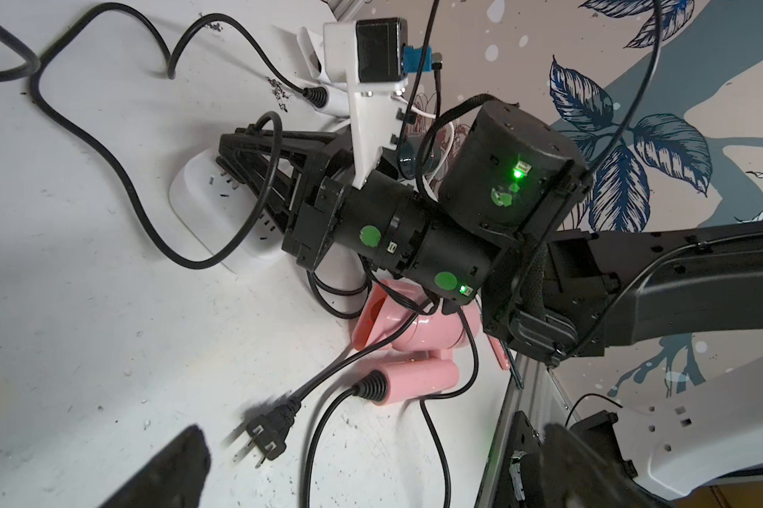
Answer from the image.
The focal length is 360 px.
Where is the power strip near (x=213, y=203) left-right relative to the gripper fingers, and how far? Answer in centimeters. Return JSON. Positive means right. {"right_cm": -11.5}
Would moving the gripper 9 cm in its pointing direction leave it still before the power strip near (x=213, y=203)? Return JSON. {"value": true}
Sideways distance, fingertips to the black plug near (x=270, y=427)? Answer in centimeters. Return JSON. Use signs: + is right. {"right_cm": -6.6}
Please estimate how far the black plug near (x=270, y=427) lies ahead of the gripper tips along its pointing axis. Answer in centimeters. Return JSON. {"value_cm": 9.4}
